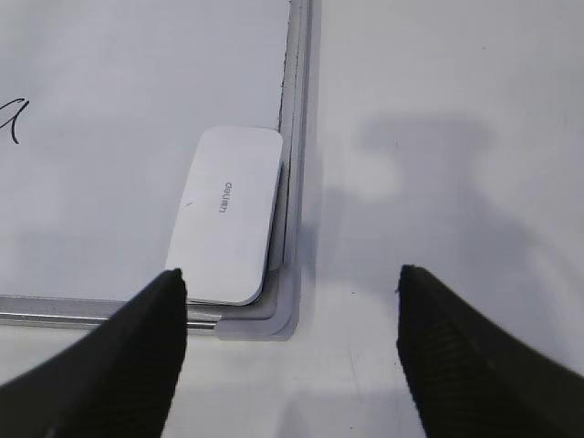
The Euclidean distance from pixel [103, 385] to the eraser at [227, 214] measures 8.6 in.
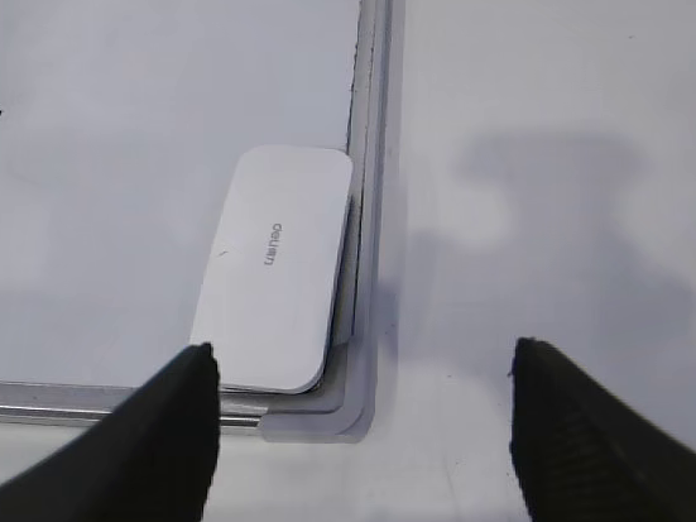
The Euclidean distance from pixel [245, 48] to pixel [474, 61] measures 5.9 in.
